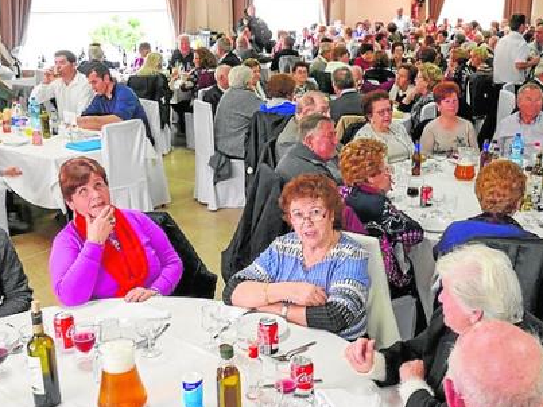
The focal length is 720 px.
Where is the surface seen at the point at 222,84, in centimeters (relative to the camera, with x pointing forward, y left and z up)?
(658, 44, 109)

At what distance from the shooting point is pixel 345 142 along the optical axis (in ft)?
16.1

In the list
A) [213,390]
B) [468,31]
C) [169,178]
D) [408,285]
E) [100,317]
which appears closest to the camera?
[213,390]

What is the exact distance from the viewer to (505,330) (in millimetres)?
1376

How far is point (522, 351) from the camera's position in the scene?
1.33 metres

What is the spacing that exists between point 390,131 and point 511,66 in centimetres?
403

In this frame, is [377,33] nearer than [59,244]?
No

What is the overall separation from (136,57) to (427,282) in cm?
812

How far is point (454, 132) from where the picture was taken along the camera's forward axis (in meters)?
4.76

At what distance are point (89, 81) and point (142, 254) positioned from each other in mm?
3248

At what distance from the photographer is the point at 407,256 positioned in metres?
3.19

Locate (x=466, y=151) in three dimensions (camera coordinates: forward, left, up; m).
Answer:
(4.28, -1.18, 0.31)

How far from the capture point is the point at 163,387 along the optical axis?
1945 millimetres

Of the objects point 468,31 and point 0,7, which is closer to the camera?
point 0,7

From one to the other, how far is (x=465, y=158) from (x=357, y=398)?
2649 millimetres

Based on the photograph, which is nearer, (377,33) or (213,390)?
(213,390)

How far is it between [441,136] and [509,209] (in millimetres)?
2127

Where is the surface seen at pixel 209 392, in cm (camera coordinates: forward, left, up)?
(192, 16, -50)

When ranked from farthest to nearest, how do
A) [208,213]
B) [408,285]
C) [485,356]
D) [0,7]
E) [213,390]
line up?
1. [0,7]
2. [208,213]
3. [408,285]
4. [213,390]
5. [485,356]

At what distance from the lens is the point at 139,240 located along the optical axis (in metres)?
2.71

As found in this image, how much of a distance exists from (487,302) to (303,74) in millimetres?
5630

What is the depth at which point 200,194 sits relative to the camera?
611 centimetres

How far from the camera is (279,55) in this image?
957 cm
